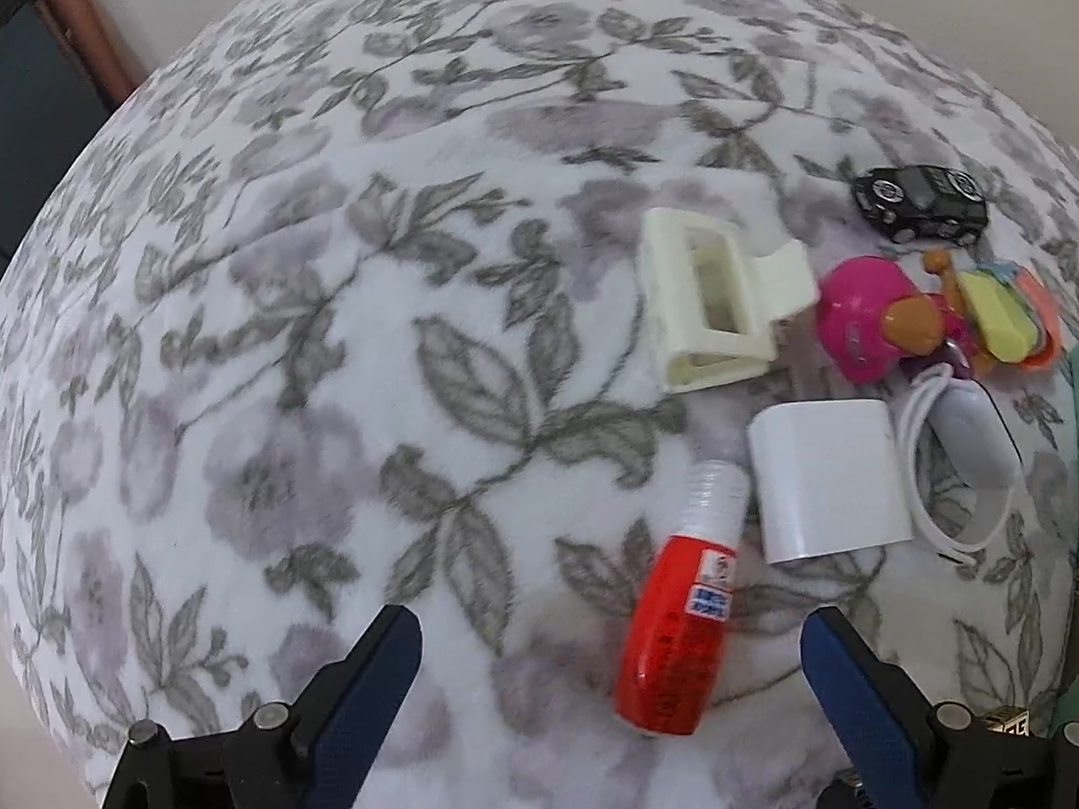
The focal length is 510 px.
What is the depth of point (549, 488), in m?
0.15
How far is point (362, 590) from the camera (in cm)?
13.9
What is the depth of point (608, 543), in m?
0.14
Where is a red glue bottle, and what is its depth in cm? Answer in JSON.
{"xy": [680, 614], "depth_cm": 12.1}
